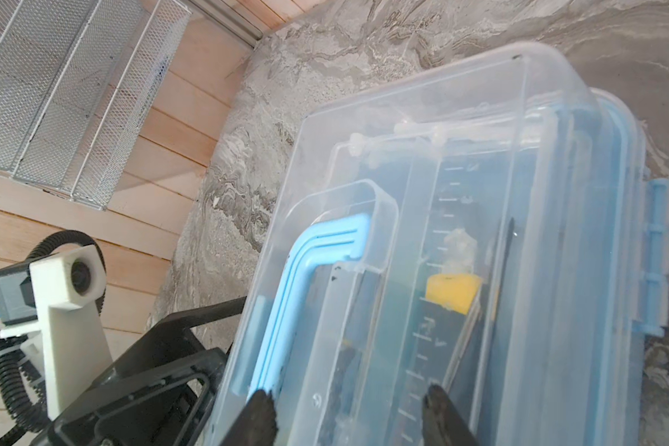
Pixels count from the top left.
> what depth is the blue handle seen at column 333, row 241 at
about 16.1 centimetres
> By how much, and which way, is the blue handle seen at column 333, row 241 off to the side of the gripper?
0.2 centimetres left
